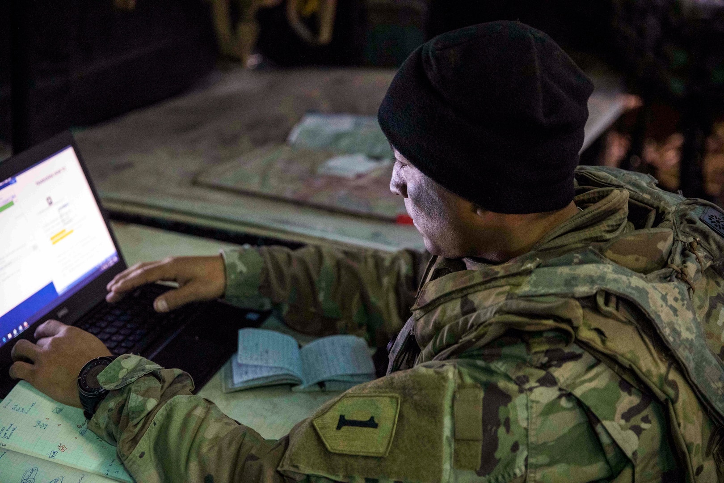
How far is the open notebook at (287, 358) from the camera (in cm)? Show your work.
Opposite edges: (224, 366), (373, 363)
Actual size ~ 23.5 cm
Size in pixels = sqrt((373 - 224)**2 + (366 - 363)**2) = 149 px
Focal length ~ 630 px
Depth = focal length * actual size / size in pixels = 630 * 23.5 / 149 = 99.4 cm
